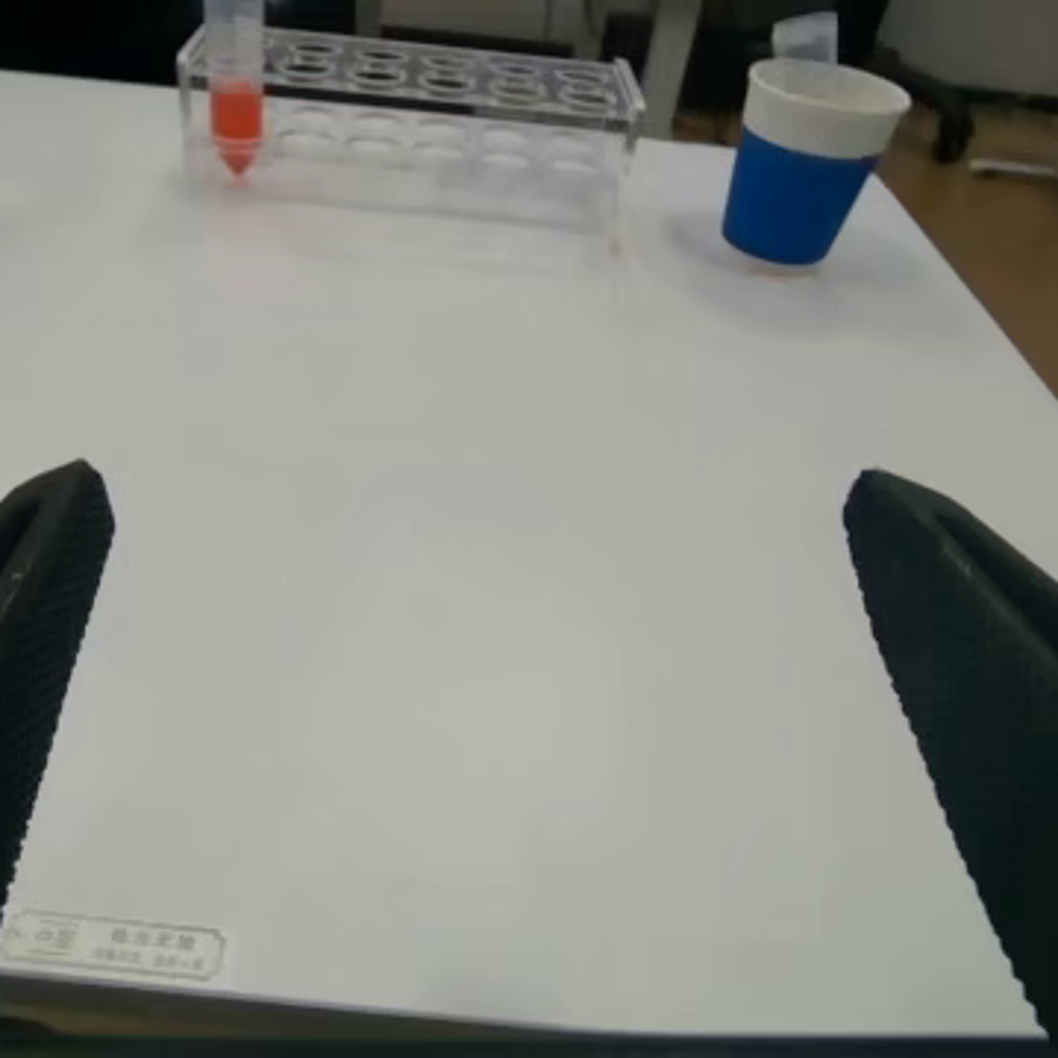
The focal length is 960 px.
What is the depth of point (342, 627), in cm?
30.4
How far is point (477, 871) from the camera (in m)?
0.246
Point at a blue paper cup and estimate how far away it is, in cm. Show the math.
Location: (821, 113)
Edges: (798, 263), (833, 67)
Span in pixels = sqrt((833 - 798)**2 + (263 - 67)**2) = 199 px
Actual span ~ 10.1 cm
Distance from the camera = focal length * actual span / span in pixels = 960 * 10.1 / 199 = 48.7 cm
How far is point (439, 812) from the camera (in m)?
0.258
